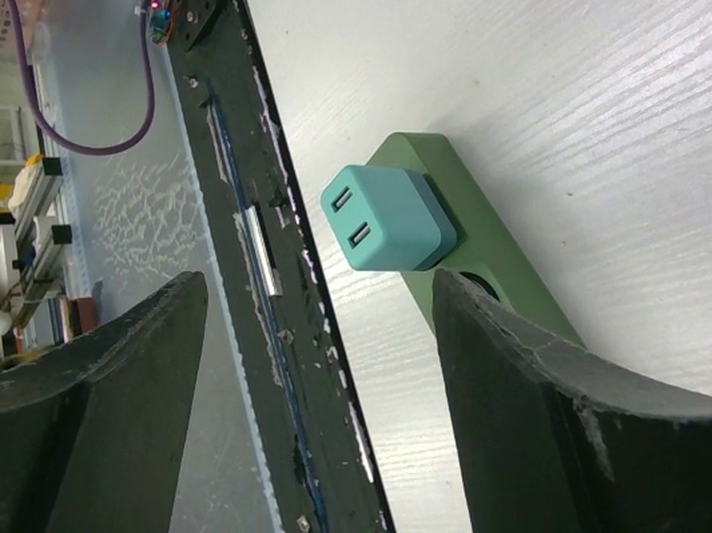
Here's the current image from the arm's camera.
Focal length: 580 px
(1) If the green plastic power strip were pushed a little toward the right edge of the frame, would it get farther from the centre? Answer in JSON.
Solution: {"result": "yes"}
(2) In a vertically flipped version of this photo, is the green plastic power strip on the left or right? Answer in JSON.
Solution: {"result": "right"}
